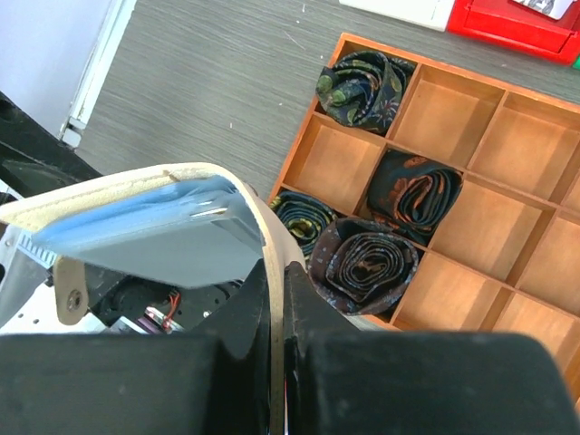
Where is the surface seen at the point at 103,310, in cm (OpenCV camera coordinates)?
(-18.2, 9.1, 37.8)

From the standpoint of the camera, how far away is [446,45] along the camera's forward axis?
42.5 centimetres

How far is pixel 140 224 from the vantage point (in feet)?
0.387

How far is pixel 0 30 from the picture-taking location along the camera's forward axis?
50.4 centimetres

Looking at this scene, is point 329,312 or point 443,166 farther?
point 443,166

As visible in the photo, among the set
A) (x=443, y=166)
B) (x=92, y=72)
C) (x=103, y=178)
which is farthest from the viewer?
(x=92, y=72)

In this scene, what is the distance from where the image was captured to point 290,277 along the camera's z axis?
0.393 feet

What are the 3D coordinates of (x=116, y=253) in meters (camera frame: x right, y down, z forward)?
(-0.059, 0.012, 0.131)

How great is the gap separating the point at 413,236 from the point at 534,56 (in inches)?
8.76

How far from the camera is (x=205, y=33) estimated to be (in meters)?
0.515

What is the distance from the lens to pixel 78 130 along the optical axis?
0.595m

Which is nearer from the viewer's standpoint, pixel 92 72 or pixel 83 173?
pixel 83 173

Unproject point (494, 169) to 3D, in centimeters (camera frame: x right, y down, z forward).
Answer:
(21.0, -5.0, 40.3)

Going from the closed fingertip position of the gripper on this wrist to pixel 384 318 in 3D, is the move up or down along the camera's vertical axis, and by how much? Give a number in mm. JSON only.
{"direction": "down", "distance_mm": 82}

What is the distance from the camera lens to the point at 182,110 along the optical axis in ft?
1.713

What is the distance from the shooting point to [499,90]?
0.369 metres

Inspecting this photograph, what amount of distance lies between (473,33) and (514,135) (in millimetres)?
110

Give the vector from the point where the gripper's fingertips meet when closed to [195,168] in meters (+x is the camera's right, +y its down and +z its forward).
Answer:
(-0.022, -0.034, -0.038)

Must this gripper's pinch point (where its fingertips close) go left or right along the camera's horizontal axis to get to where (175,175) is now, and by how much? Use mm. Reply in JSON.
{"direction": "left", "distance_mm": 28}

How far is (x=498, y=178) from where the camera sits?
0.402 meters

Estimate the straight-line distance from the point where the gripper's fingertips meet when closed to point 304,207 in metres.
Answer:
0.274

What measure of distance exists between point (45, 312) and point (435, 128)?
430 mm

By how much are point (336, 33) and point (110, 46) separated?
34.0 cm

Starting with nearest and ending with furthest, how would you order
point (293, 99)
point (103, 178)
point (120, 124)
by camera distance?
point (103, 178) → point (293, 99) → point (120, 124)

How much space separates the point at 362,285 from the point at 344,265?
0.091ft

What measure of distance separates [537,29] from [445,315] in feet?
0.944

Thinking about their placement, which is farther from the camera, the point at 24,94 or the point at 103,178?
the point at 24,94
